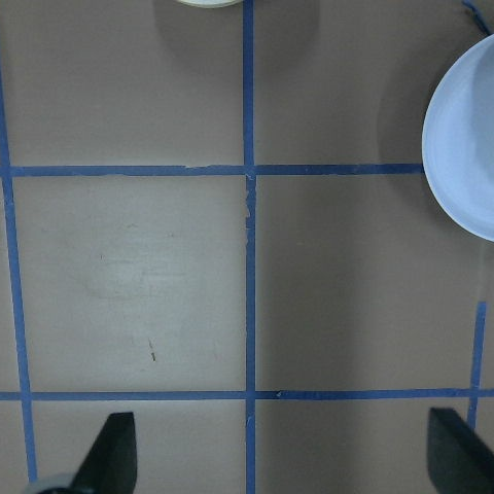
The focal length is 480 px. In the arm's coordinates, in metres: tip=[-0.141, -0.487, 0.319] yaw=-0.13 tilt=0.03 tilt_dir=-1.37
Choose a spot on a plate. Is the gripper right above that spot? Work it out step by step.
Plate: pixel (475, 97)
Going straight down, the gripper lands at: (252, 259)
Gap right in the picture ≈ 0.217 m
Gap up in the picture ≈ 0.154 m
Picture right, in the arm's axes = (cos(yaw), sin(yaw)) = (cos(-0.13), sin(-0.13)) = (0.992, -0.130)
Picture up, in the arm's axes = (-sin(yaw), cos(yaw)) = (0.130, 0.992)
Move = gap right × picture right + gap up × picture up = 0.217 × (0.992, -0.130) + 0.154 × (0.130, 0.992) = (0.235, 0.125) m
Target = tip + move = (-0.141, -0.487) + (0.235, 0.125) = (0.094, -0.362) m
Length of the move = √(0.235² + 0.125²) = 0.266 m
Lined up (within 0.02 m)? 0.266 ≥ 0.02, so no
